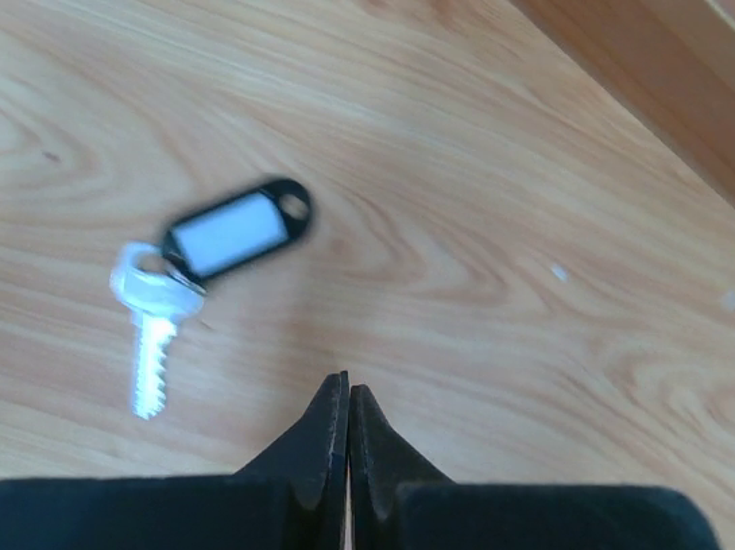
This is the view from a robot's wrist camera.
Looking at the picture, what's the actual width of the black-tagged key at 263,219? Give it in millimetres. 20
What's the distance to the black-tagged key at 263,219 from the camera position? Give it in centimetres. 16.0
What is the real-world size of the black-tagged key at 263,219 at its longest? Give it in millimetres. 47
